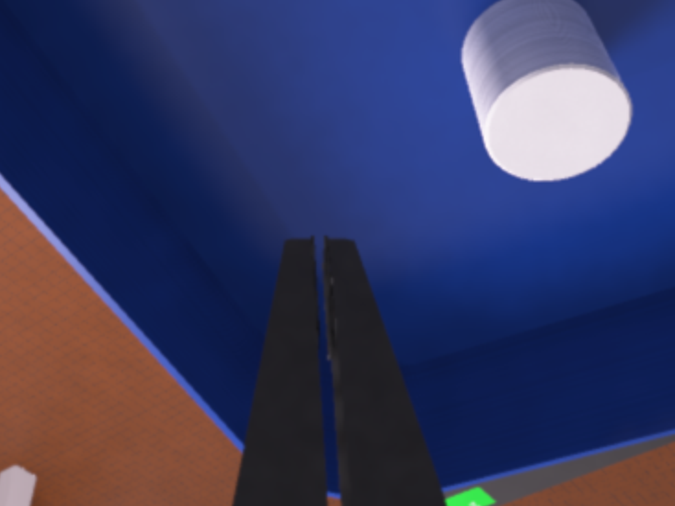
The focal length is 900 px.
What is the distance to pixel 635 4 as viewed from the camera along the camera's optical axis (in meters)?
0.296

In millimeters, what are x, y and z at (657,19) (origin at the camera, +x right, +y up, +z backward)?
(106, 78, -301)

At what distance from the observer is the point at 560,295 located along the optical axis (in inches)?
15.54

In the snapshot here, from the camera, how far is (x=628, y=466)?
5.802ft

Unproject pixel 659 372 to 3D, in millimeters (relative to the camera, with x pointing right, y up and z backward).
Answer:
(127, -47, -372)

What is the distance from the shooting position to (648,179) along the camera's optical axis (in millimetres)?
350

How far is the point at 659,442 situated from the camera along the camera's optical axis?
0.483m

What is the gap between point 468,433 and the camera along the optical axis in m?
0.389

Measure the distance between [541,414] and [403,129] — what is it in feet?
0.445

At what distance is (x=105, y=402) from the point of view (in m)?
1.566

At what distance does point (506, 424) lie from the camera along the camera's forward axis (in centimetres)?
38.4
